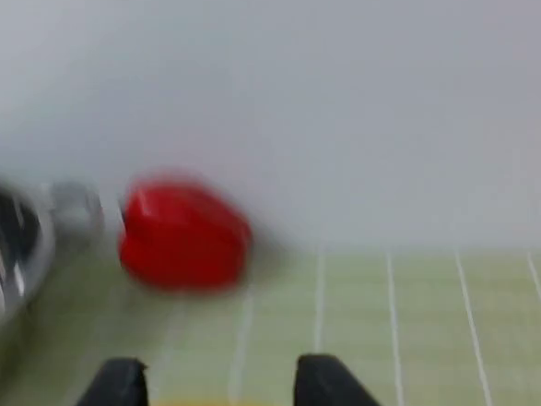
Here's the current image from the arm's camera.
- Quick one: depth of point <72, 161>?
[A] 30.6 cm
[B] 15.1 cm
[C] 125.6 cm
[D] 62.0 cm
- D
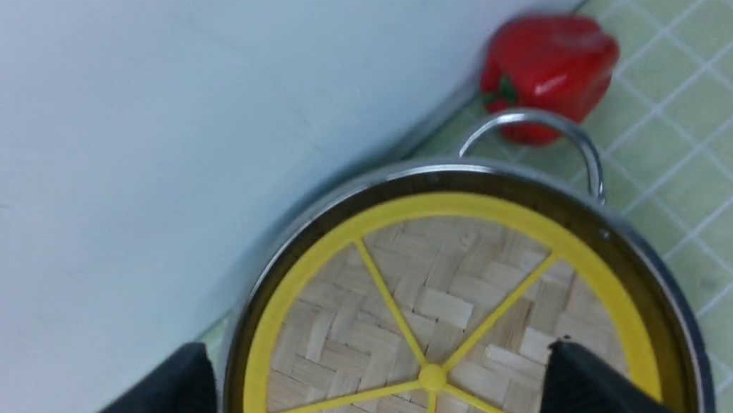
- Quick one: depth of point <417, 405>?
[A] 44.3 cm
[B] 93.6 cm
[C] 64.4 cm
[D] 30.5 cm
- D
